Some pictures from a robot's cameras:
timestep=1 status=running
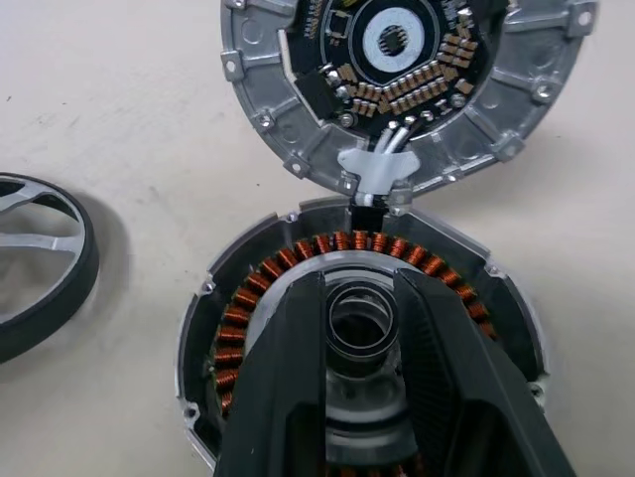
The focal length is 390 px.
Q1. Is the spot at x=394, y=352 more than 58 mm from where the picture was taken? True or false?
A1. True

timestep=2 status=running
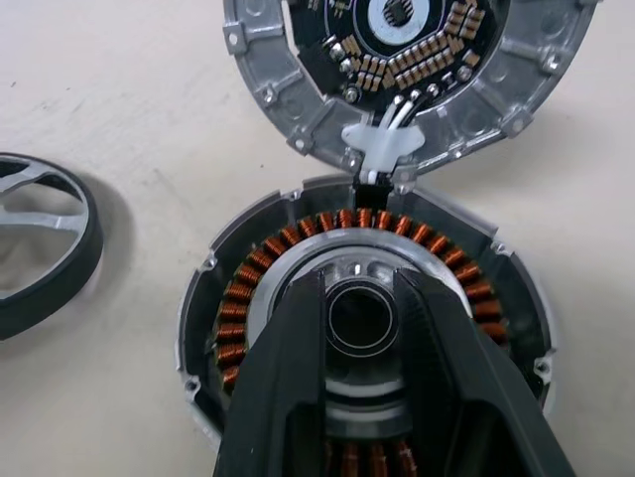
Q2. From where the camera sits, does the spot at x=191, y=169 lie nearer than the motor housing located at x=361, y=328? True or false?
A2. False

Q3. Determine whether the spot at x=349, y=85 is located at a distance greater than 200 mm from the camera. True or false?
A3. False

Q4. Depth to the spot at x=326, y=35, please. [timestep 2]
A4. Its depth is about 110 mm.

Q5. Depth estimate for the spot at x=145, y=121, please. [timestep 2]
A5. 194 mm, roughly.

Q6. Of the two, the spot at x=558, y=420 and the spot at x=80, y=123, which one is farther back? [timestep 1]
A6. That would be the spot at x=80, y=123.

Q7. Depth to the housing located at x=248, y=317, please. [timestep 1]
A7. 112 mm, roughly.

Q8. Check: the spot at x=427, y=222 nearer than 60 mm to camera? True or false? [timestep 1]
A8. False

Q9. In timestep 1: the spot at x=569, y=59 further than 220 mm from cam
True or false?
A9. False

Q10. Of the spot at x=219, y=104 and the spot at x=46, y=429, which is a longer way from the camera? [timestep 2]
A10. I'd go with the spot at x=219, y=104.

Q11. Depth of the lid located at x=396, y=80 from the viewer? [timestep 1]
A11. Around 112 mm.

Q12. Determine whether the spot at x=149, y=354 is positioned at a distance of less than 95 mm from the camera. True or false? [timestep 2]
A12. False

